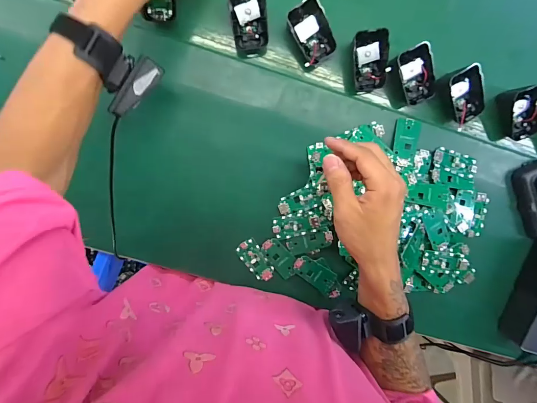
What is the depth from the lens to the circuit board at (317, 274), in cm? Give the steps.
Opposite edges: (296, 258), (340, 292)
Real size across the line of sight ≈ 7.9 cm
Size in the image = √((340 − 296)² + (292 − 258)²) = 56 px
Focal length ≈ 320 px
Depth = focal length × real size / size in the image = 320 × 7.9 / 56 = 45.1 cm
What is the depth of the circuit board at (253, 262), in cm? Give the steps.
Opposite edges: (241, 242), (271, 278)
Real size across the line of sight ≈ 6.7 cm
Size in the image = √((271 − 241)² + (278 − 242)²) = 47 px
Depth = focal length × real size / size in the image = 320 × 6.7 / 47 = 45.6 cm
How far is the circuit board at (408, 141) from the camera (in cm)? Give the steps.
Opposite edges: (409, 118), (401, 165)
Real size across the line of sight ≈ 6.4 cm
Size in the image = √((409 − 401)² + (165 − 118)²) = 48 px
Depth = focal length × real size / size in the image = 320 × 6.4 / 48 = 42.7 cm
